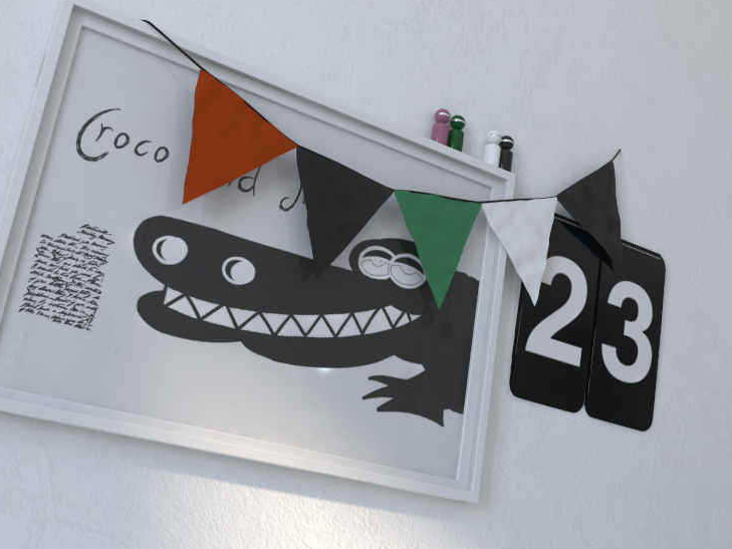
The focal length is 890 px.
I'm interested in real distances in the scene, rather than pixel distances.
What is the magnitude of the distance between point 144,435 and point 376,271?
386 mm

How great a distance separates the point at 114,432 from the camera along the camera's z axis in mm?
994

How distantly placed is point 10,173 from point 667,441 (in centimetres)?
111

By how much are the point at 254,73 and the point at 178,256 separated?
0.27m

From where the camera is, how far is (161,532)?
104 cm

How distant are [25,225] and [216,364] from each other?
0.28m

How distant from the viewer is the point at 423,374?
1.23m

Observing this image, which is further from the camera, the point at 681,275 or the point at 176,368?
the point at 681,275

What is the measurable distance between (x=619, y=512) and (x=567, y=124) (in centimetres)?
63

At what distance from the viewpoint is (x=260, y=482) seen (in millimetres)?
1110

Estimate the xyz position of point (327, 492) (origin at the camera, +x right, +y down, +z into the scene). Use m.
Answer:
(-0.05, 0.28, 1.16)

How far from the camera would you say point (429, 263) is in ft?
4.10

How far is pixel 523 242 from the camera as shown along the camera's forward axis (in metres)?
1.36

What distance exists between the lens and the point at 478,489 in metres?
1.25

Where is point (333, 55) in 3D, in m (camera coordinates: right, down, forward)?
(-0.05, -0.31, 1.26)

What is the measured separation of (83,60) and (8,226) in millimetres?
223

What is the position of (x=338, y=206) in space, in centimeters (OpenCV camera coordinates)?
(-4, -9, 118)

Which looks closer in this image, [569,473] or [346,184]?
[346,184]

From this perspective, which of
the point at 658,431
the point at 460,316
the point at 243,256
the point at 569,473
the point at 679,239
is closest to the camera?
the point at 243,256

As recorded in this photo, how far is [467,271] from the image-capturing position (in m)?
1.30

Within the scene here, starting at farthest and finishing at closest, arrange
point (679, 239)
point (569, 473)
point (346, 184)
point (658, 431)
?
point (679, 239), point (658, 431), point (569, 473), point (346, 184)

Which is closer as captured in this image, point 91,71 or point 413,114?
point 91,71

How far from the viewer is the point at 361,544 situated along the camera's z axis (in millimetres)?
1175
